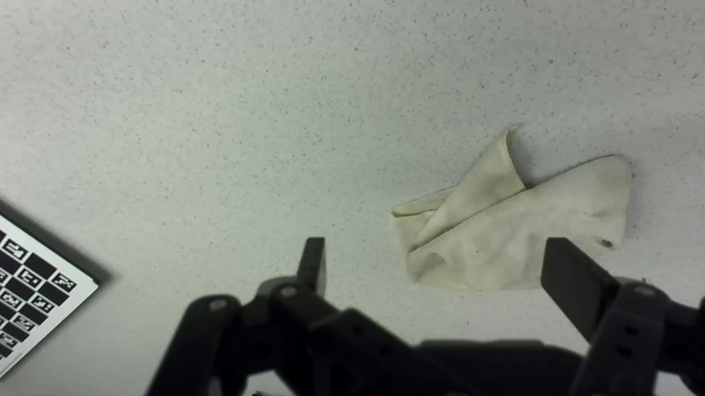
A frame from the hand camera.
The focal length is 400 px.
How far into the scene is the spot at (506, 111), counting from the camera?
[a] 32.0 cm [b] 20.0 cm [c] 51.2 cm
[a]

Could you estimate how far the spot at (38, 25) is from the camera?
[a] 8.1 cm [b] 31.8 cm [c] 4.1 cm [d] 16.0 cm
[b]

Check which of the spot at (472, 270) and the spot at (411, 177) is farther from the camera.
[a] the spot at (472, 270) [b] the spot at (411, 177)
[a]

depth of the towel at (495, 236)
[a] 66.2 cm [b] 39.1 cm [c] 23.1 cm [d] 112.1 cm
[b]

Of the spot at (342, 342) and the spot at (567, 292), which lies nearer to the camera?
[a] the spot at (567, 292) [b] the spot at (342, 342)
[b]

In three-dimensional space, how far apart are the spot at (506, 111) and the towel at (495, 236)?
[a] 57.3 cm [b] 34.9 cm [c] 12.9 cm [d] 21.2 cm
[c]

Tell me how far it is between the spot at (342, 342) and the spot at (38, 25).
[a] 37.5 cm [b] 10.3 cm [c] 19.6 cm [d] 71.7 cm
[a]

